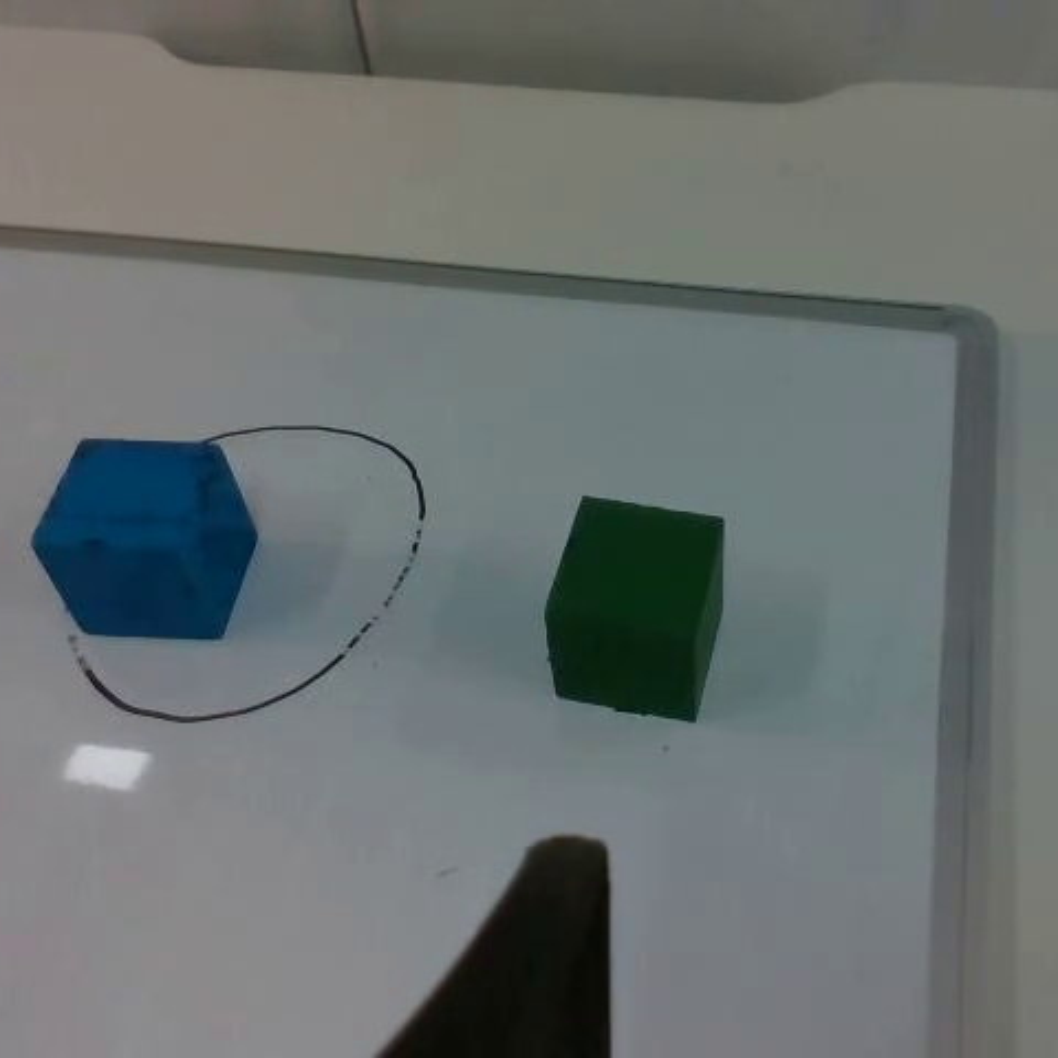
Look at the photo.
1. Which direction, left or right as seen by the camera, moves the green cube at (638, 607) horizontally farther from the blue cube at (148, 541)?
A) right B) left
A
2. If tape were laid horizontally from the left edge of the picture, which would it reach only using more tape, the green cube at (638, 607) or the blue cube at (148, 541)?
A) the green cube B) the blue cube
A
